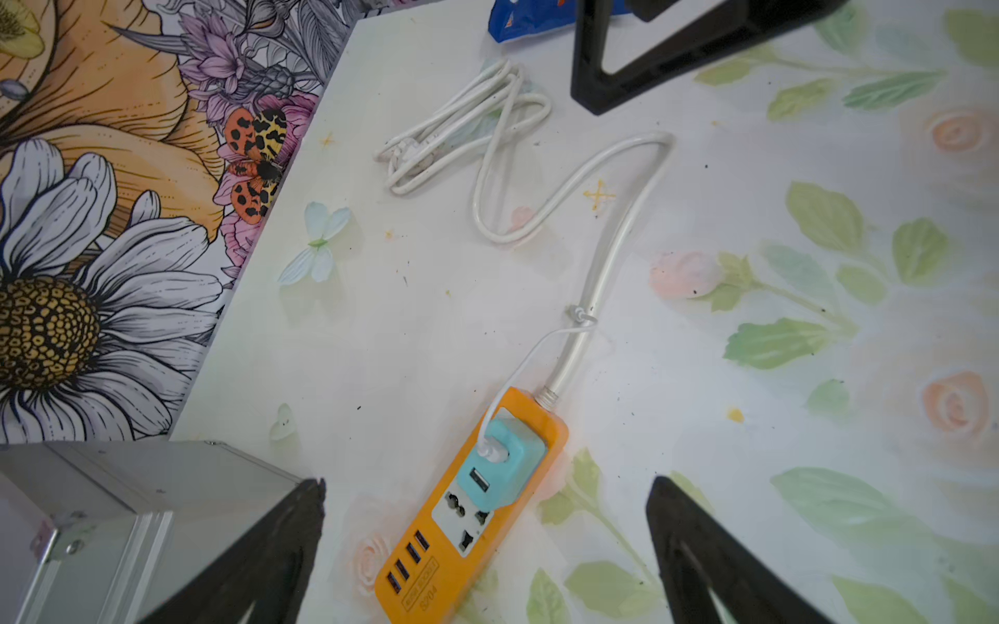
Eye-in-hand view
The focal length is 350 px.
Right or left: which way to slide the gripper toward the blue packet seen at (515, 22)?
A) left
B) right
B
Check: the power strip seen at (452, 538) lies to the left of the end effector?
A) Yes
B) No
A
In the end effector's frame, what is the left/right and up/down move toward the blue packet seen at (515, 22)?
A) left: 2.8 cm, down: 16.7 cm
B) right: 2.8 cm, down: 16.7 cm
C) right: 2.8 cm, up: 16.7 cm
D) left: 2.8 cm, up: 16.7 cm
C
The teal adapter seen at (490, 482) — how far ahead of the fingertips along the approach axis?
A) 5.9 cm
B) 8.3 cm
B
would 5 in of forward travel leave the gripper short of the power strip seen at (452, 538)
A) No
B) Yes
A
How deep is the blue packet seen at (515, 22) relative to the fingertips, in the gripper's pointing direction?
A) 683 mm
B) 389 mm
B
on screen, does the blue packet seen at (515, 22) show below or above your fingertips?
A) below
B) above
B
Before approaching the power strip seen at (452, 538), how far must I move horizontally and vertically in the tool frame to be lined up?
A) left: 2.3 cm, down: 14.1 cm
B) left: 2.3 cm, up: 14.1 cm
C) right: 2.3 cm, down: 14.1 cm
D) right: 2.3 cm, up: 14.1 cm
A
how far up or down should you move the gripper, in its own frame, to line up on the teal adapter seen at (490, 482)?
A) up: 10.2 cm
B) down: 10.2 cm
B
